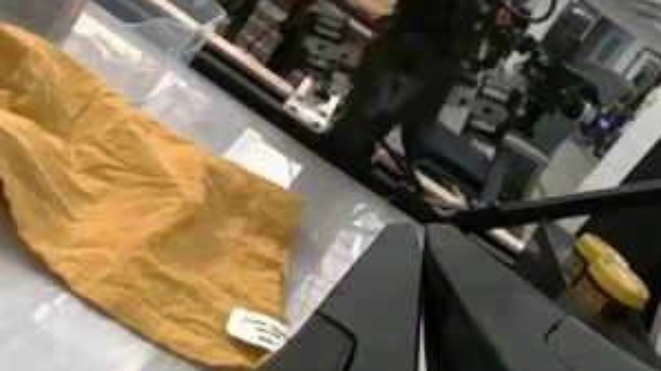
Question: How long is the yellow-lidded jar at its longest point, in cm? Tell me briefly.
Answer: The estimate for the length of the yellow-lidded jar is 7.5 centimeters.

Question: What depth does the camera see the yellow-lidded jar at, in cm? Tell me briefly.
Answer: The distance between the lens and the yellow-lidded jar is 56.9 centimeters.

